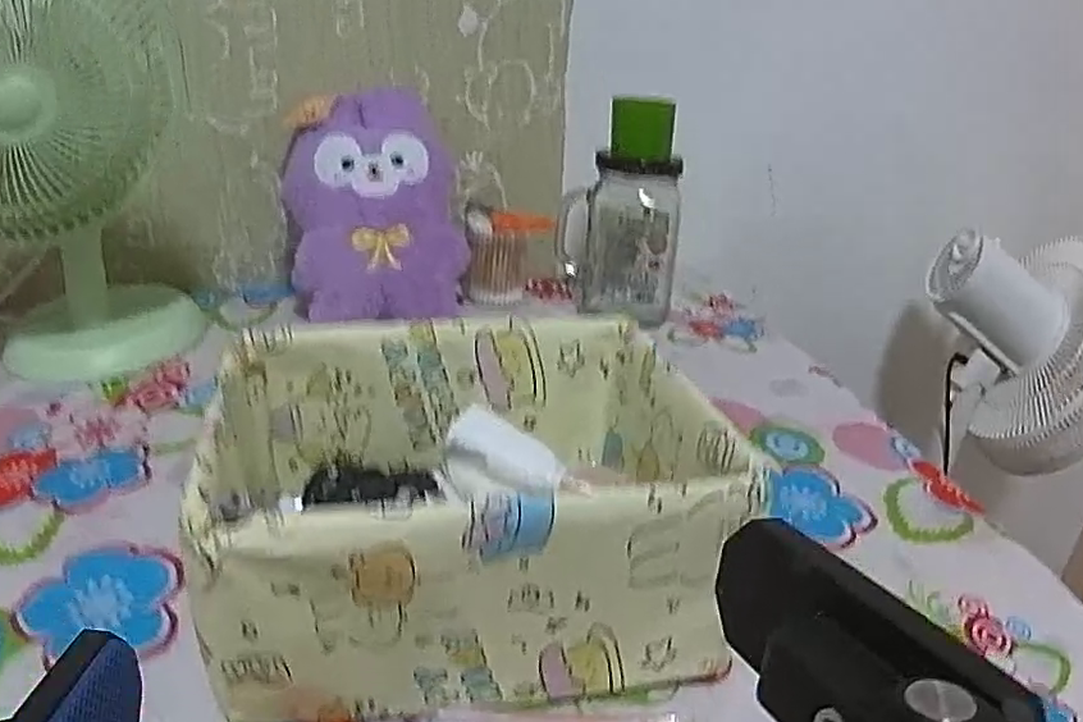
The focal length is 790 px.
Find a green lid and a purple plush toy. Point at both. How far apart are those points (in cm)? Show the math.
Green lid: at (643, 129), depth ≈ 57.6 cm
Purple plush toy: at (374, 216), depth ≈ 58.3 cm
Offset in the image plane ≈ 21.9 cm
Depth offset = 58.3 - 57.6 = 0.7 cm
Straight-line distance = √(offset in the image plane² + depth offset²) = √(21.9² + 0.7²) = 21.9 cm
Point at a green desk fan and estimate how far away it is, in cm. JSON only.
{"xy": [24, 133], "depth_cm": 40.6}
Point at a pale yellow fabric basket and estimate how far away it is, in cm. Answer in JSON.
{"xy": [455, 608], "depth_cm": 24.7}
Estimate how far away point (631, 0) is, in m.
0.648
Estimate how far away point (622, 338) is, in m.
0.377
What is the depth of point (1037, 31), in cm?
70.6
